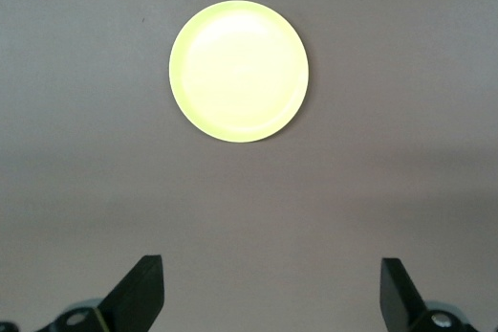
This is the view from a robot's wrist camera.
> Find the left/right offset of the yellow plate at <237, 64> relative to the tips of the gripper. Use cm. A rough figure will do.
7 cm to the left
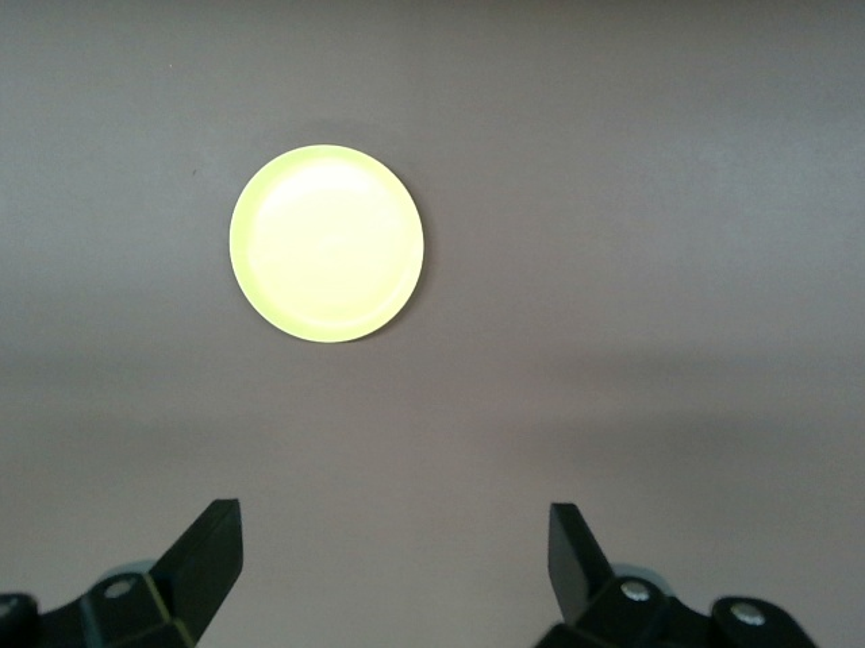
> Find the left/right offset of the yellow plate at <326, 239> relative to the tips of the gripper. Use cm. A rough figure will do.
9 cm to the left
